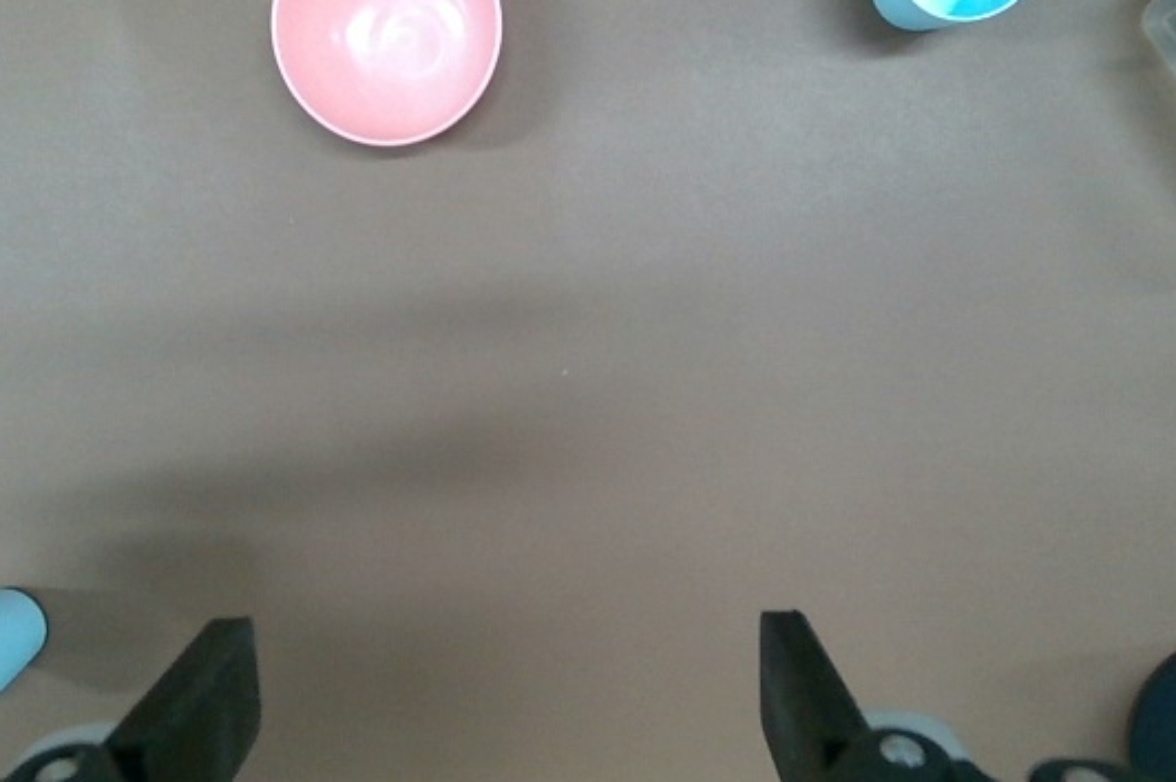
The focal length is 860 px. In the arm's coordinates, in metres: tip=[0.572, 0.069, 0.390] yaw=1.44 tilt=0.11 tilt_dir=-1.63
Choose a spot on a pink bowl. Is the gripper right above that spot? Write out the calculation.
Pink bowl: pixel (387, 18)
Going straight down, the gripper lands at: (612, 331)
Gap right in the image ~ -0.133 m
Gap up in the image ~ 0.192 m
Image right, in the arm's axes = (cos(yaw), sin(yaw)) = (cos(1.44), sin(1.44)) = (0.130, 0.991)
Image up, in the arm's axes = (-sin(yaw), cos(yaw)) = (-0.991, 0.130)
Move = gap right * image right + gap up * image up = -0.133 * (0.130, 0.991) + 0.192 * (-0.991, 0.130) = (-0.208, -0.107) m
New position = tip + move = (0.572, 0.069) + (-0.208, -0.107) = (0.364, -0.038) m
Length of the move = sqrt((-0.208)**2 + (-0.107)**2) = 0.234 m
Lined up (within 0.02 m)? 0.234 >= 0.02, so no
